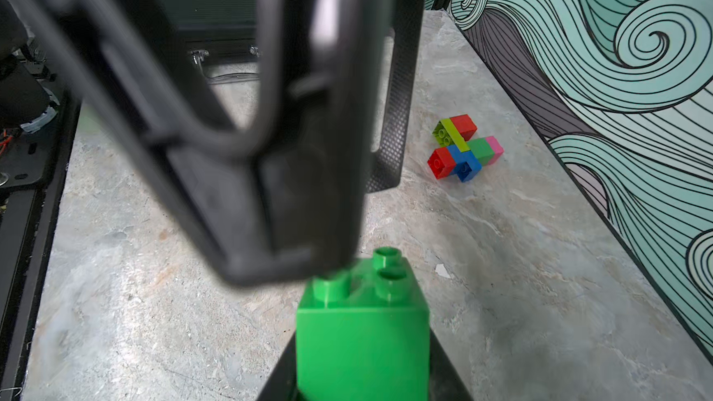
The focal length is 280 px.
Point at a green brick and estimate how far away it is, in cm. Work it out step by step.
Location: (362, 335)
Opposite edges: (295, 336), (429, 336)
Apparent size = 429 - 295 = 134 px
Physical size: about 3.2 cm
Depth = focal length * physical size / apparent size = 280 * 3.2 / 134 = 6.7 cm
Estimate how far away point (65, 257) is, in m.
0.274
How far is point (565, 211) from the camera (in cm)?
45.0
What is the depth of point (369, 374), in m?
0.066
